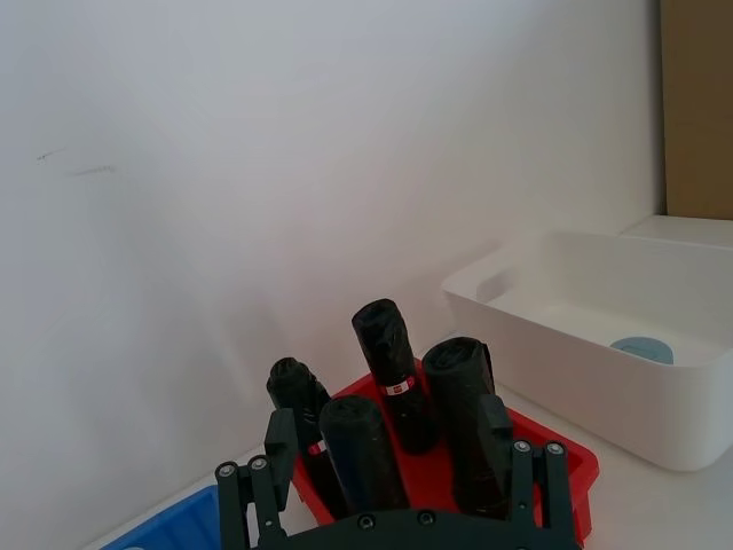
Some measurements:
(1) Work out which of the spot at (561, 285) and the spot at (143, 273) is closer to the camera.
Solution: The spot at (143, 273)
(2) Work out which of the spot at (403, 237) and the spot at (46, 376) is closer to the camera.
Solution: The spot at (46, 376)
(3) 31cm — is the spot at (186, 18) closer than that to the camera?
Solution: No
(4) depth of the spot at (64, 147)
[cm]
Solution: 39.6cm
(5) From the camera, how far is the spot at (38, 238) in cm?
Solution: 39.7cm
